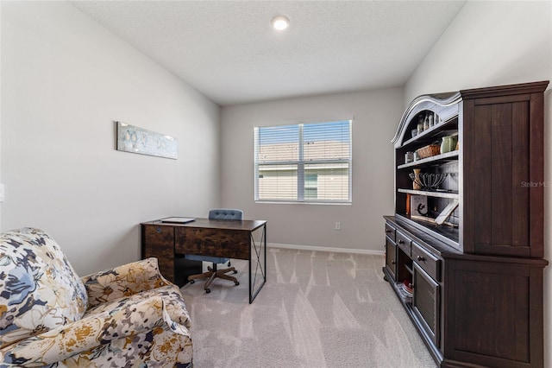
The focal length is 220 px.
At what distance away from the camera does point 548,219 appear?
126cm

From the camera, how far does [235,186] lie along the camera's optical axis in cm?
446

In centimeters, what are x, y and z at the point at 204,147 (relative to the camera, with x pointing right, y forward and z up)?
(-128, 398, 66)

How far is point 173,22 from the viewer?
2.17 meters

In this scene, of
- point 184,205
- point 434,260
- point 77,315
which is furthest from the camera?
point 184,205

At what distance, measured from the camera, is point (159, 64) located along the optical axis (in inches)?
115

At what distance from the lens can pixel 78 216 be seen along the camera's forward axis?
2.02m

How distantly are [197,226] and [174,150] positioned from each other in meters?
1.34

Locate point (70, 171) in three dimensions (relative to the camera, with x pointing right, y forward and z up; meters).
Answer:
(-1.82, 1.96, 0.11)

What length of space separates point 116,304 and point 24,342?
0.49m

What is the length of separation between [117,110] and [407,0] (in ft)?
9.78

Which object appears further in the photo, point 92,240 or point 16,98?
point 92,240

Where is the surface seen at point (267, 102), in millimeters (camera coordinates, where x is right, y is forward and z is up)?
(-156, 4223, 1556)

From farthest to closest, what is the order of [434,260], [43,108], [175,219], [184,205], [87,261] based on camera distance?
[184,205], [175,219], [87,261], [43,108], [434,260]

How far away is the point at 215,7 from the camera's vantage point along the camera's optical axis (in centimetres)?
197

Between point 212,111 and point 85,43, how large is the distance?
2.22 metres

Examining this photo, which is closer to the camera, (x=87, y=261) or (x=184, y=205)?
(x=87, y=261)

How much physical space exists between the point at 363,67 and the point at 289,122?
152 cm

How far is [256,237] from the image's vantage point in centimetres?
438

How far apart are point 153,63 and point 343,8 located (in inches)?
92.2

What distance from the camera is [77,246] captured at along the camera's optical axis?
79.4 inches

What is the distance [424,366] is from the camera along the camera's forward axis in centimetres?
150
